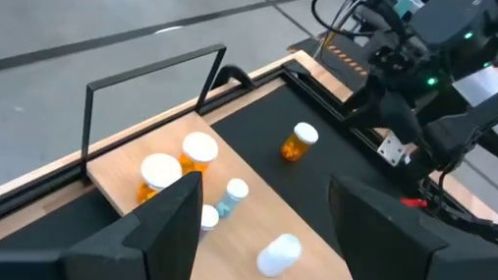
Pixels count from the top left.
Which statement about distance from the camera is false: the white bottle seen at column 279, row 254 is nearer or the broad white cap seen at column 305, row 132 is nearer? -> the broad white cap is nearer
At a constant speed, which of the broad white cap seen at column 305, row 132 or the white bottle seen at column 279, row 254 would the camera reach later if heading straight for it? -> the broad white cap
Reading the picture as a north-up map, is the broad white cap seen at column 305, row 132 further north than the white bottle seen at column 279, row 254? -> yes
